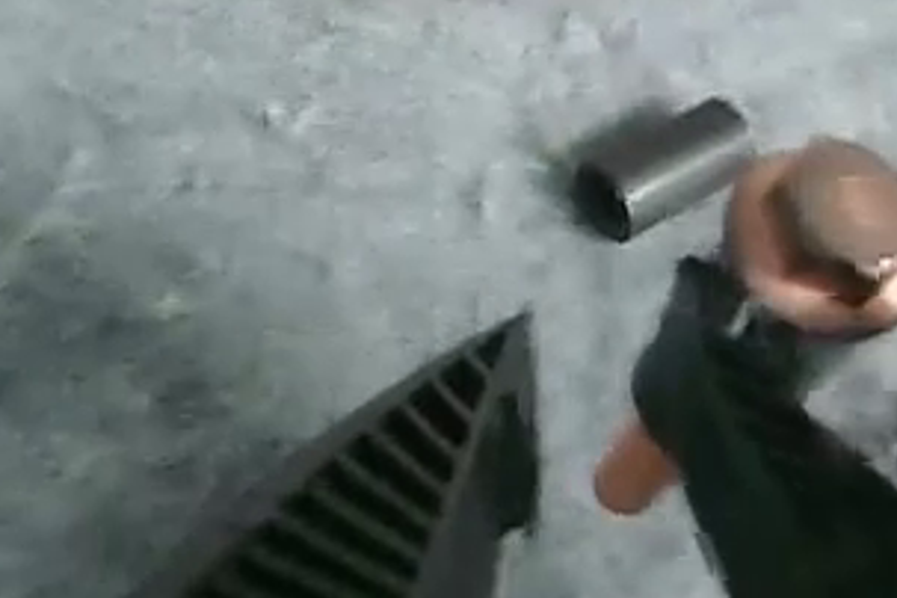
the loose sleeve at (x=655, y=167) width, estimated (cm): 2
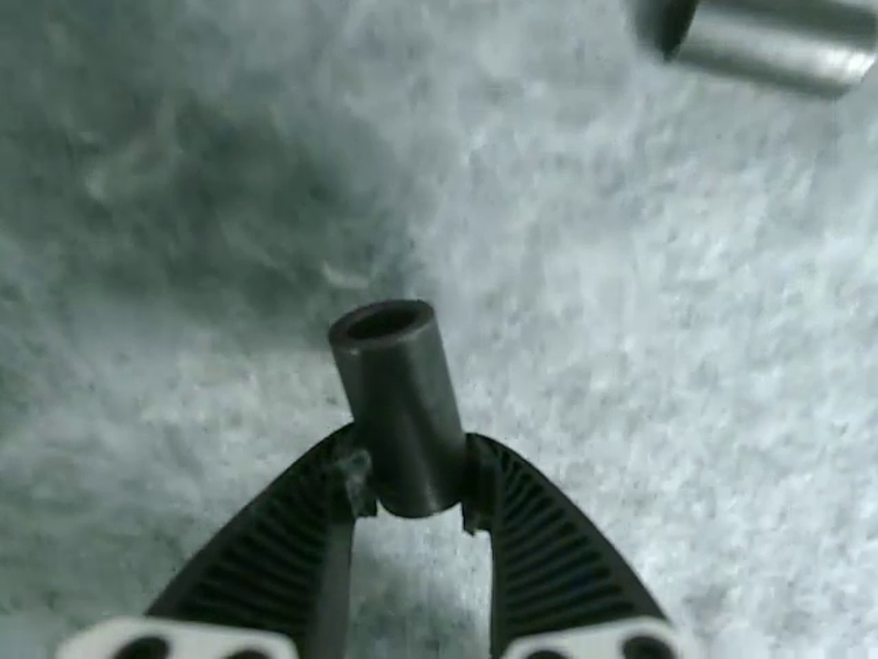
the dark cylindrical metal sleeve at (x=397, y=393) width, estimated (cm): 2
